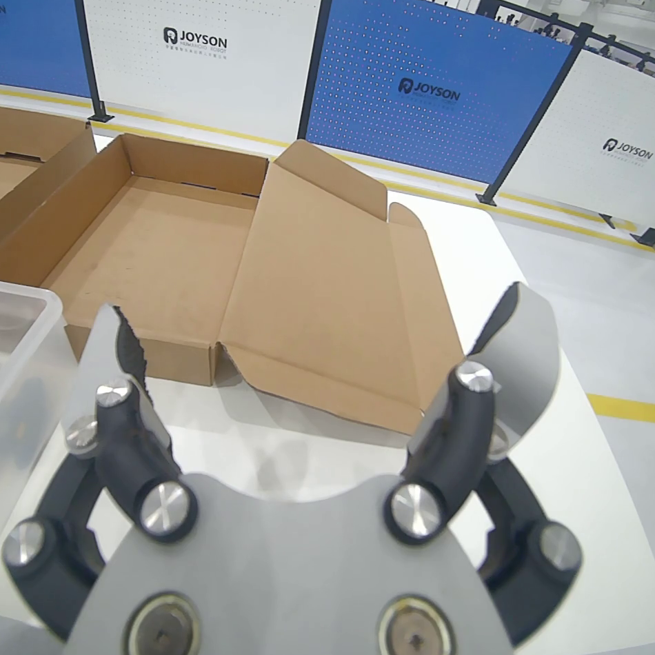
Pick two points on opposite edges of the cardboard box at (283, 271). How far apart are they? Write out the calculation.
True size: about 48.2 cm
Edges: (29, 214), (447, 308)
Size in pixels = sqrt((447 - 29)^2 + (308 - 214)^2) = 428 px
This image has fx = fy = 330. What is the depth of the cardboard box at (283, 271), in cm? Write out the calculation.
Distance from the camera = focal length * true size / size in pixels = 330 * 48.2 / 428 = 37.2 cm
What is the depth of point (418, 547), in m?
0.054
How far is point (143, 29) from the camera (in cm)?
200.8
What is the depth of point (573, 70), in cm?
183.6
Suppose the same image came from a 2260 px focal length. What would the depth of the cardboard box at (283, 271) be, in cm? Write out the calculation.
Distance from the camera = focal length * true size / size in pixels = 2260 * 48.2 / 428 = 254.5 cm
